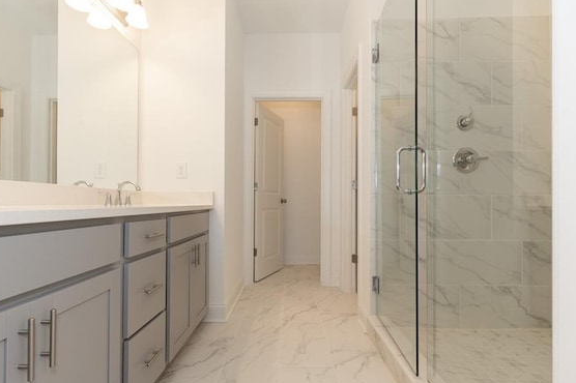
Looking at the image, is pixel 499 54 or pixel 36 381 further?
pixel 499 54

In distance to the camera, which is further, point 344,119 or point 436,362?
point 344,119

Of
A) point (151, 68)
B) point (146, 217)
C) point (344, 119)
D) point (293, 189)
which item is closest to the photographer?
point (146, 217)

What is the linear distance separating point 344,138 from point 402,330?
1.92 m

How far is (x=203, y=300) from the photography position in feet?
6.30

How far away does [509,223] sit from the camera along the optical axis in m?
1.72

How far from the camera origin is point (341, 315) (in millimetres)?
2233

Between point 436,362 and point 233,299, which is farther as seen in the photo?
point 233,299

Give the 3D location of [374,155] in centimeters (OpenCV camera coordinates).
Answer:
(55, -23, 194)

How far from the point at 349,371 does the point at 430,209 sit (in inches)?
34.8

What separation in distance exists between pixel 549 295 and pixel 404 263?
85 cm

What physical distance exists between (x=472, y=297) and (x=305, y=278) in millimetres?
1912

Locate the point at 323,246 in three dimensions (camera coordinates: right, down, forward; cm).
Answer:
(36, 57, 307)

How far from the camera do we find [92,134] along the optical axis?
5.39 feet

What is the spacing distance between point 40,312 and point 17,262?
13 centimetres

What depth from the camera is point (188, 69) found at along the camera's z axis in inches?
86.2

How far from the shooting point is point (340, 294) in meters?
2.76

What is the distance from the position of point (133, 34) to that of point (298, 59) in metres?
1.60

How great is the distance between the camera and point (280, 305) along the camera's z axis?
2424 millimetres

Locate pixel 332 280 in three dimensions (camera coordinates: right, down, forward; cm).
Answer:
(44, 90, 304)

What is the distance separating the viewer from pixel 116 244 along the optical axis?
0.94 meters

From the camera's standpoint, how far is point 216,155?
216cm

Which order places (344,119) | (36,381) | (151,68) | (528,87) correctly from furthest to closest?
(344,119) → (151,68) → (528,87) → (36,381)
